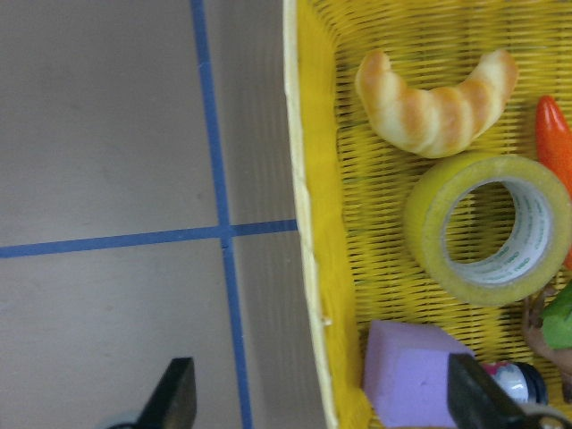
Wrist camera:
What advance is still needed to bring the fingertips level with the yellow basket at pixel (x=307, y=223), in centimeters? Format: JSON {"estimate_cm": 11.5}
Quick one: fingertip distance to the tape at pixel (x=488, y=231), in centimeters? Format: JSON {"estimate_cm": 25.1}
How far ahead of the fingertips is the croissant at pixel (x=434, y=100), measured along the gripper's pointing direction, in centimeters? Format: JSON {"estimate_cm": 14.8}
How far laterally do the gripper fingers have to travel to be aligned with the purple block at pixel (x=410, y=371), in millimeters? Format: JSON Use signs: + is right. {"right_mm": 75}
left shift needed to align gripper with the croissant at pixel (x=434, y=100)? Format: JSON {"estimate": false}
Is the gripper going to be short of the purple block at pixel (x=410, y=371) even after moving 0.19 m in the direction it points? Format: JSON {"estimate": false}
